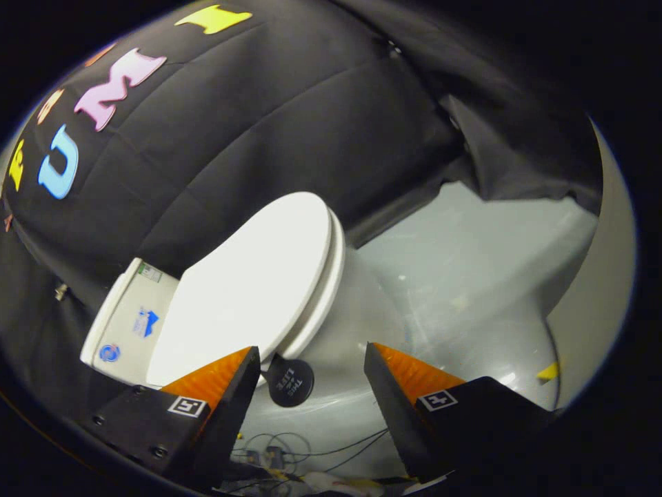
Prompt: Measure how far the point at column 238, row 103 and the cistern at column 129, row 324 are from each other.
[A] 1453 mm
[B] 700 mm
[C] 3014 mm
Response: [B]

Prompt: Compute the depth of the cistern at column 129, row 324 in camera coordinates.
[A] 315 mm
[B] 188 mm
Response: [A]

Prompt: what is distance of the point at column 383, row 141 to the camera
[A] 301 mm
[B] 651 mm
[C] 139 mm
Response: [B]

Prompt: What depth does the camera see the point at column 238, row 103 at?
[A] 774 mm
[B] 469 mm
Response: [B]

